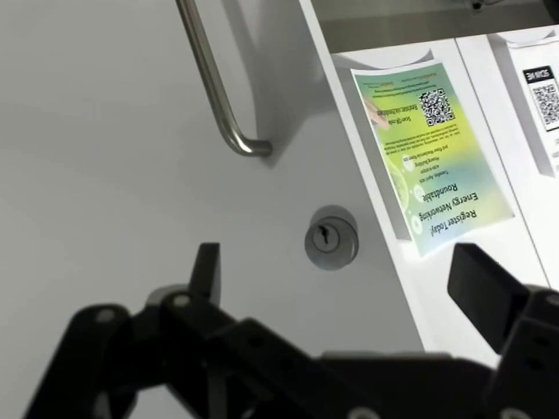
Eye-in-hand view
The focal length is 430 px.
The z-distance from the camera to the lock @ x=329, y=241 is 7 in.
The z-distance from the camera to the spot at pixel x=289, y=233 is 8 in.
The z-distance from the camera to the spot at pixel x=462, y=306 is 6 in.
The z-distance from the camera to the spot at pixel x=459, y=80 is 30 in.
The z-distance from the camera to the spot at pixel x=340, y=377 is 3 in.
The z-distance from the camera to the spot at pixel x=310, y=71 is 7 in.
